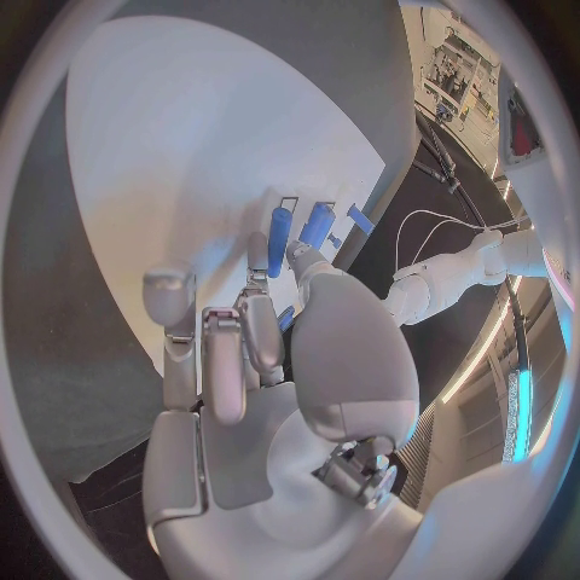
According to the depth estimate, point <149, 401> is 6.3 in from the camera.
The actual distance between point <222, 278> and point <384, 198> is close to 20.5 in.
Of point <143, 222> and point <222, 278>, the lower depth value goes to point <143, 222>.
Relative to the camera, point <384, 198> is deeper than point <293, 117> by 13.6 in.
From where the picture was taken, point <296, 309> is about 15.9 in away.
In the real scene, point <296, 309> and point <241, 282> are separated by 10.4 in, point to point.
